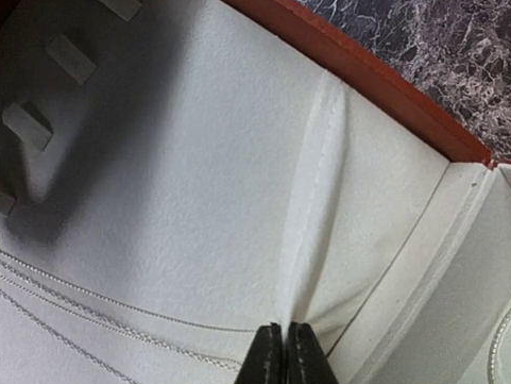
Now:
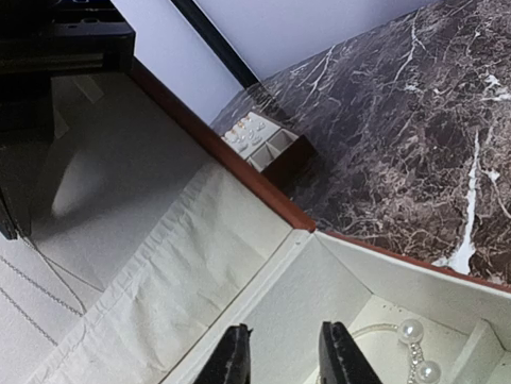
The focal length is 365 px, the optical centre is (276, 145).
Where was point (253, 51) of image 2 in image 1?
out of view
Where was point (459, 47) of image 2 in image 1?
out of view
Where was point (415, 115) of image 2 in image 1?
[477, 16]
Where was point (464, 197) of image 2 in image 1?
out of view
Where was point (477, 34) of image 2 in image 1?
out of view
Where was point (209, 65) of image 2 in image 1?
hidden
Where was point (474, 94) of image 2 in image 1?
out of view
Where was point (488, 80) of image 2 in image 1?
out of view
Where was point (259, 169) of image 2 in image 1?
hidden
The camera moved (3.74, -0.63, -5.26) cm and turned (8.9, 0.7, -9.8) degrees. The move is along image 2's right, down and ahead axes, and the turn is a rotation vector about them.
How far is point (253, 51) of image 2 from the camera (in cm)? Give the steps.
In image 1: out of view, so can't triangulate
Depth: about 84.6 cm
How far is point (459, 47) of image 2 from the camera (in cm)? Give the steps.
In image 1: out of view, so can't triangulate
Depth: about 32.7 cm
